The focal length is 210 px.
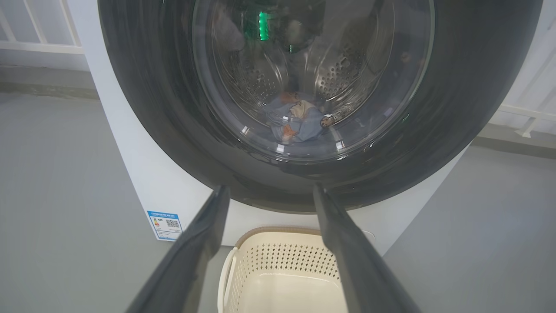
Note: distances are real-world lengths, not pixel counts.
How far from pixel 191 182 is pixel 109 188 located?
425mm

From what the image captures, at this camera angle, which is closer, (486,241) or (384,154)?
(384,154)

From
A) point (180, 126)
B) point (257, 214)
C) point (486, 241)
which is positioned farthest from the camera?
point (486, 241)

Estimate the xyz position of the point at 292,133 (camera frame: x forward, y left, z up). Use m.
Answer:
(0.380, -0.023, 0.031)

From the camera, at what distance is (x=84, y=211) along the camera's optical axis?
0.553m

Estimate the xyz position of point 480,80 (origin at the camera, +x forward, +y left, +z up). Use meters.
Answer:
(0.233, -0.229, 0.082)

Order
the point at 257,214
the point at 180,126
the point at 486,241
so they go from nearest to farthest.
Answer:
the point at 180,126
the point at 257,214
the point at 486,241

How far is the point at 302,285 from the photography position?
480 mm

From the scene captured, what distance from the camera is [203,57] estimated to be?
27.8 cm

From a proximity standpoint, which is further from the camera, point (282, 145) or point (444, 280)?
point (444, 280)

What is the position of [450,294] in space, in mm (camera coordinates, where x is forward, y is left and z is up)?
(487, -410, -343)

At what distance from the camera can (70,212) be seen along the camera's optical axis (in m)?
0.542

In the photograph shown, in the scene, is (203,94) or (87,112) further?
(87,112)

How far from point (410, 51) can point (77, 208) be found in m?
0.826

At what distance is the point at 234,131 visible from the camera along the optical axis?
33.3cm

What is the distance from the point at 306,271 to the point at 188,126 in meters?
0.420

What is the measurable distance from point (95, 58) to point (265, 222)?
393 millimetres

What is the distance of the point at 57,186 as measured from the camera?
0.587 meters

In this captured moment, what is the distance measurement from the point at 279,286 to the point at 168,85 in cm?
46.3

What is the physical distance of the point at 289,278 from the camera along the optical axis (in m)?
0.488

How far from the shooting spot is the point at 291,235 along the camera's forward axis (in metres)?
0.445

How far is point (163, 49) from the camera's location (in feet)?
0.812

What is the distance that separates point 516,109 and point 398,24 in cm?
148.8
